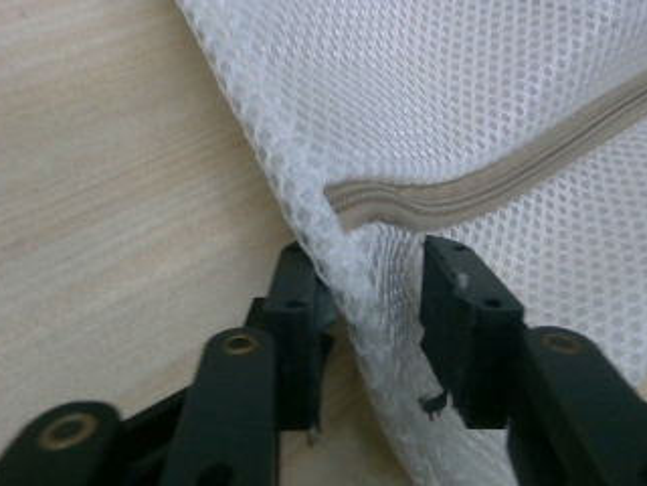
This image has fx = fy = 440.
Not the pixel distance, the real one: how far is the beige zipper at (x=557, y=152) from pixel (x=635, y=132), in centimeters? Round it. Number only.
5
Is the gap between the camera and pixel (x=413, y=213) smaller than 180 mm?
Yes.
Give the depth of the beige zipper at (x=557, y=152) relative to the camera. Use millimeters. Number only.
132
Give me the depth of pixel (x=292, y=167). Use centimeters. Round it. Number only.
9
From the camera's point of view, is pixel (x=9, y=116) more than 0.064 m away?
Yes.
